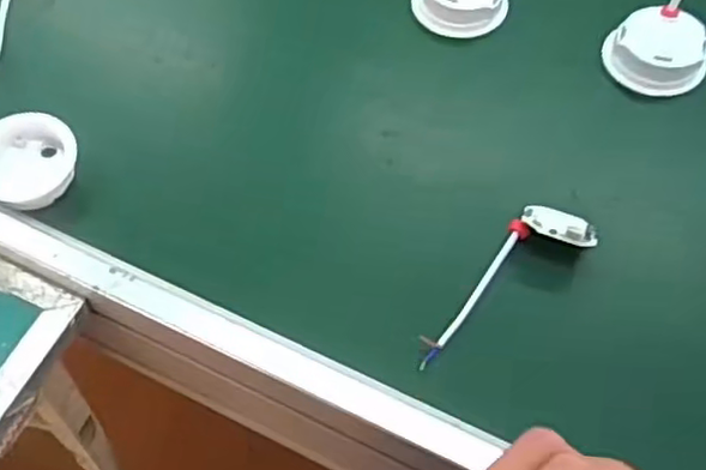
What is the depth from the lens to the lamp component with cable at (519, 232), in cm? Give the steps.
Opposite edges: (419, 362), (597, 234)
Actual span across the view ≈ 13.7 cm
Apparent span = √((597 − 419)² + (362 − 234)²) = 219 px
Focal length ≈ 770 px
Depth = focal length × actual span ÷ apparent span = 770 × 13.7 ÷ 219 = 48.2 cm
